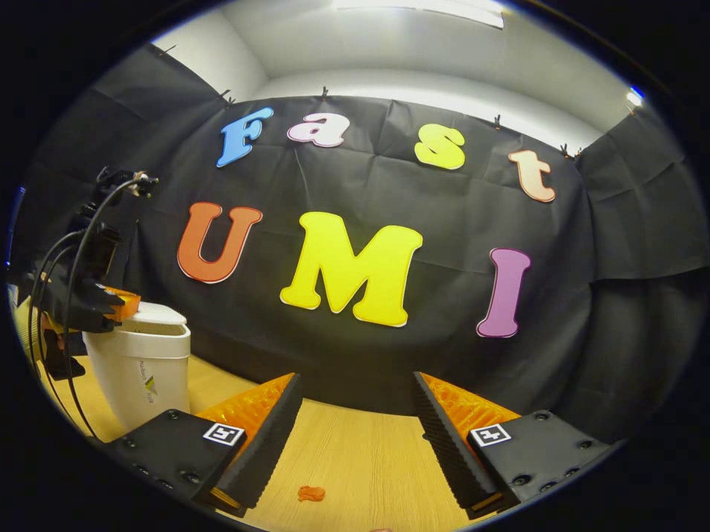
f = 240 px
**Question:** Tell me the distance from the camera to the black cloth wall at (401, 355). (in centimeters) Number only.
**Answer:** 58.7

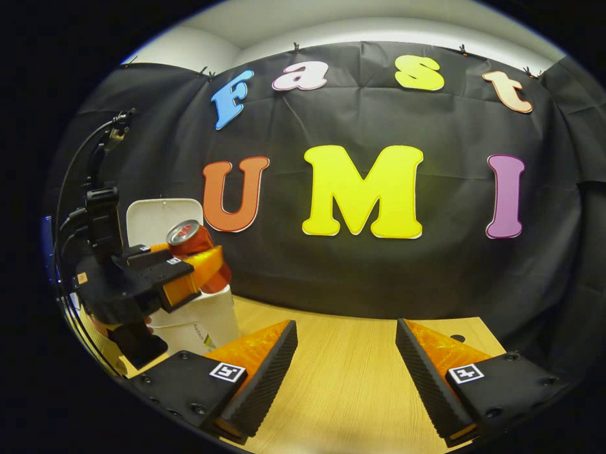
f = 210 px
**Question:** Tell me the distance from the camera to the tabletop at (341, 381). (in centimeters) Number only.
**Answer:** 34.8

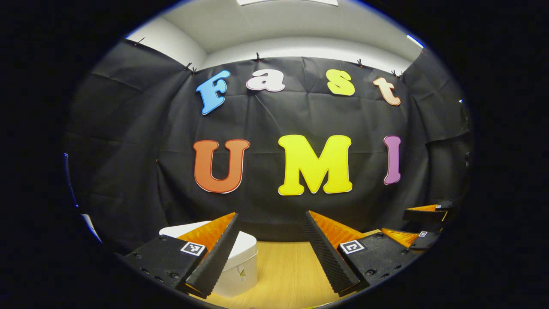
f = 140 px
**Question:** Tell me the distance from the camera to the spot at pixel (348, 84). (in centimeters) Number only.
**Answer:** 60.3

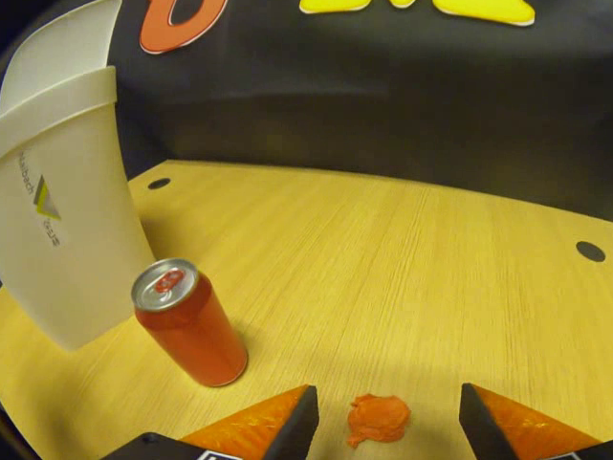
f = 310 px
**Question:** Tell me the distance from the camera to the spot at pixel (447, 56). (in centimeters) Number only.
**Answer:** 34.2

